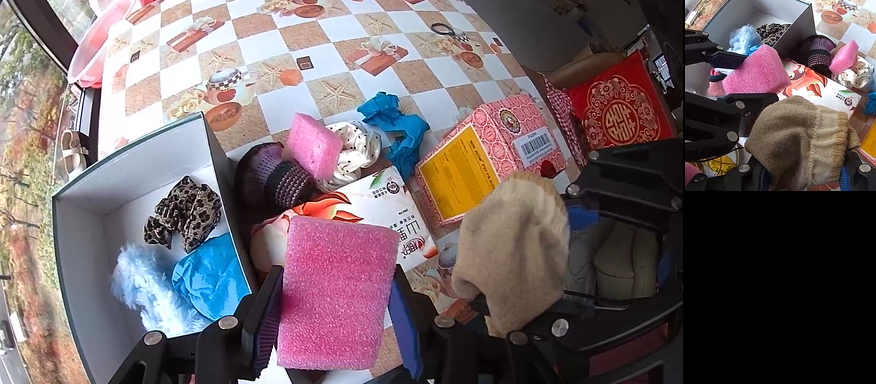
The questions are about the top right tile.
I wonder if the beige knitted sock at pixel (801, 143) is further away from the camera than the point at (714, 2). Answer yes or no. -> no
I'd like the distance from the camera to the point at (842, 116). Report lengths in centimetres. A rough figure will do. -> 9 centimetres
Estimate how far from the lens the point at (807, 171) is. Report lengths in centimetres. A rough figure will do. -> 8 centimetres
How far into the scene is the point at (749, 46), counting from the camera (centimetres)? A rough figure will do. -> 33 centimetres
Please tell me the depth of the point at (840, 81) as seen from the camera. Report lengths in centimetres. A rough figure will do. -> 25 centimetres
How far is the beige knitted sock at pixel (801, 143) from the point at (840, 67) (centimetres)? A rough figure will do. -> 19 centimetres
